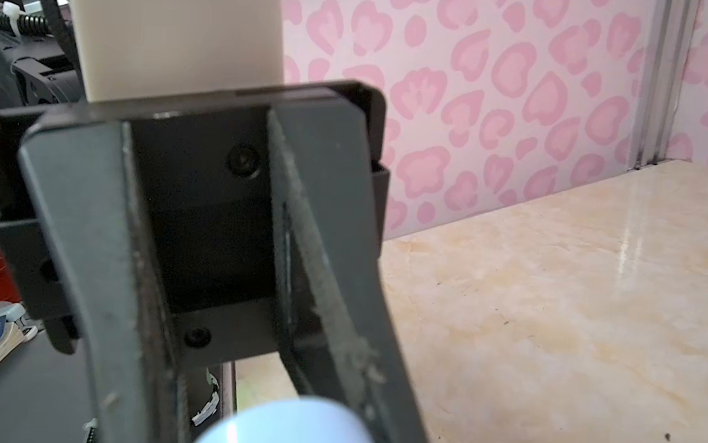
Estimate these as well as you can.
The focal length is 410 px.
- Say the depth of the surface at (638, 233). I need it in mm.
- 562 millimetres
- Report the point-to-point distance between the surface at (455, 223) and the surface at (638, 233). I need it in mm.
- 208 millimetres
- Judging from the image, how far is the surface at (617, 118) from the surface at (630, 61) (mm)?
- 81 millimetres
- Estimate, in the real 3D scene, the distance from the surface at (679, 235) to the surface at (476, 280). I need it in mm.
- 230 millimetres
- Can you tell how much farther the camera is from the surface at (630, 61) than from the surface at (679, 235) (mm)?
- 216 millimetres
